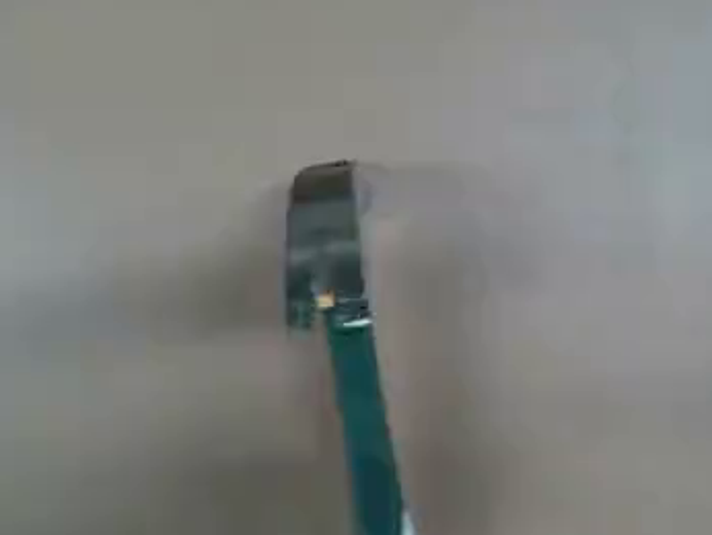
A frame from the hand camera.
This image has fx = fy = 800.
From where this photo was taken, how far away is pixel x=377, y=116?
311mm
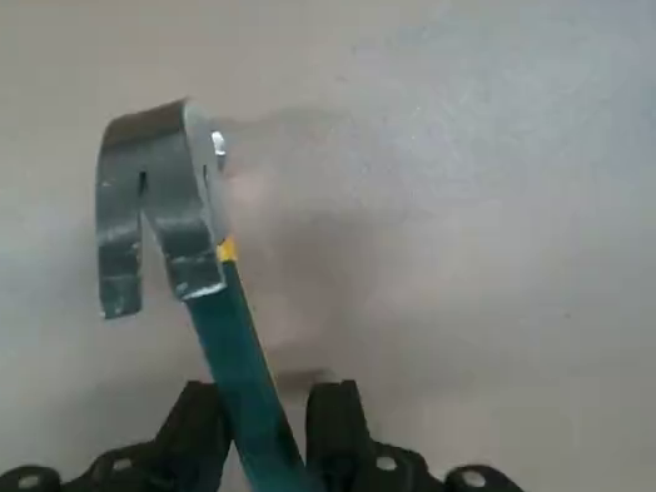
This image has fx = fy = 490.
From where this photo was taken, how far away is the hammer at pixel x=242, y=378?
132mm
